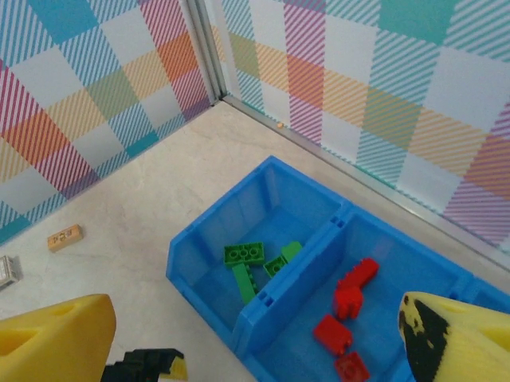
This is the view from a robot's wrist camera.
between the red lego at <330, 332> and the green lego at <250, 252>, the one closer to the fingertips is the red lego.
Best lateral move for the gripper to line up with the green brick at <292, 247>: right.
